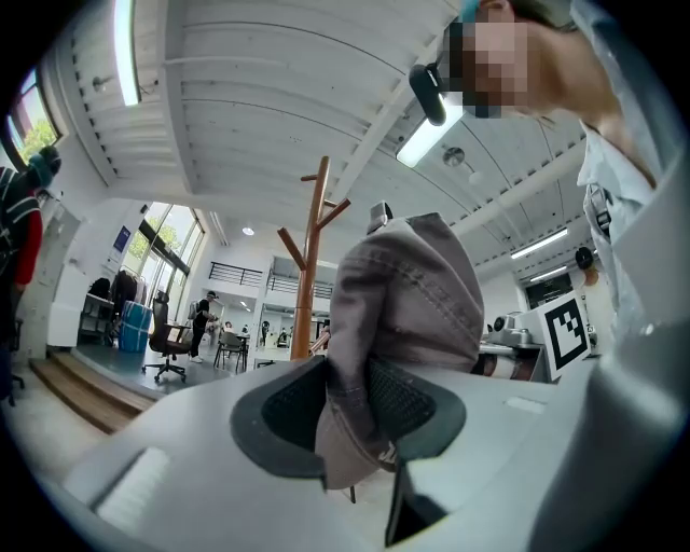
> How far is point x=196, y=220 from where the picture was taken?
404.7 cm.
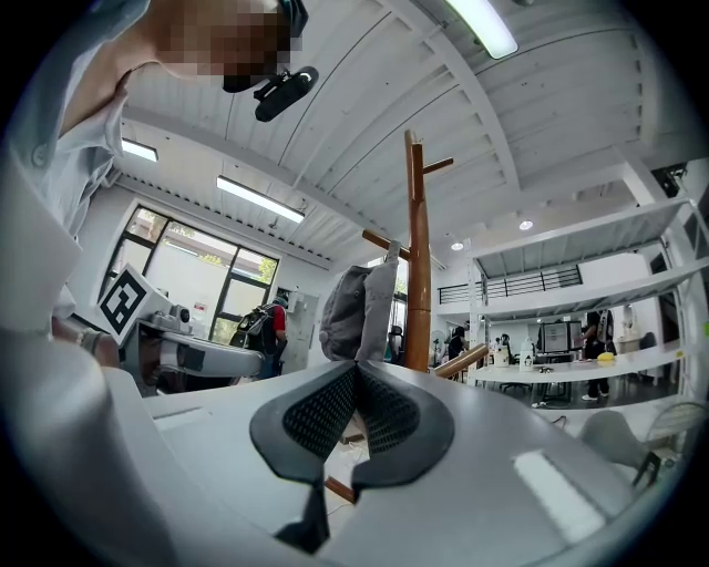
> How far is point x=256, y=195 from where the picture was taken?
174.8 cm.
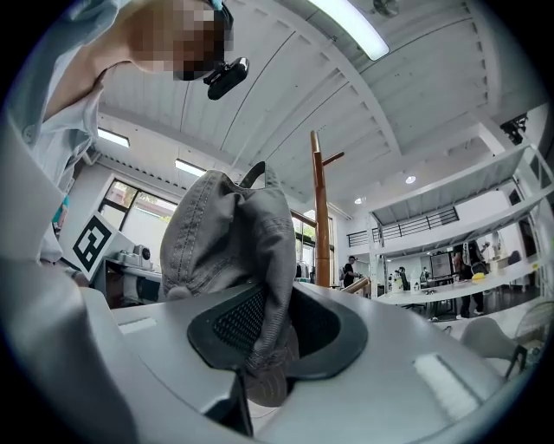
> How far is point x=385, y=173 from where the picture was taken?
164.0 cm.
